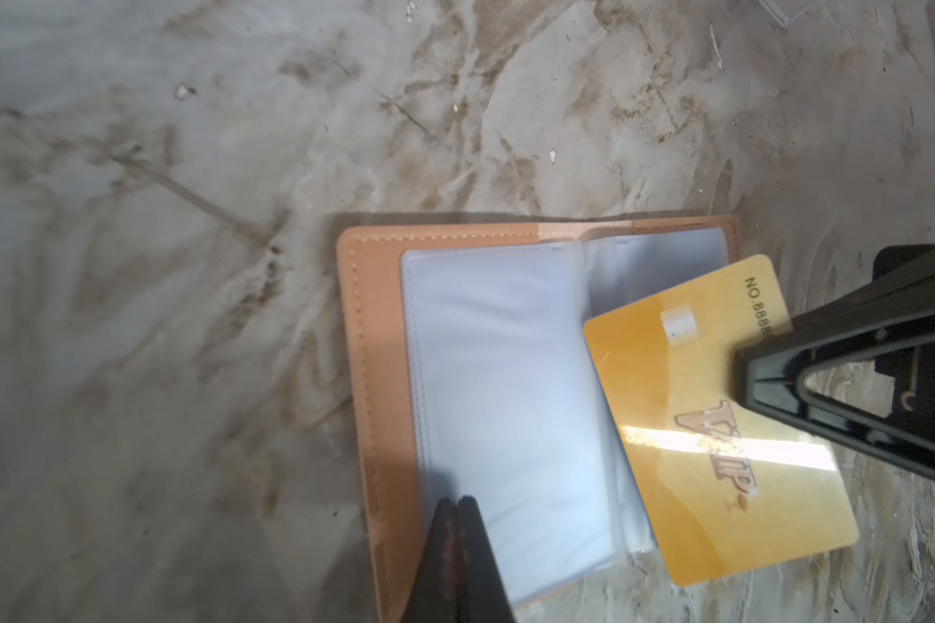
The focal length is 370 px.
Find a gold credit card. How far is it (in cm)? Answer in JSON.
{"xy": [739, 481], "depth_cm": 11.1}
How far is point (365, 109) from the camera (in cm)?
9.8
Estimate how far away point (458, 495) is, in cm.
9.9
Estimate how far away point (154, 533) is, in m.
0.076
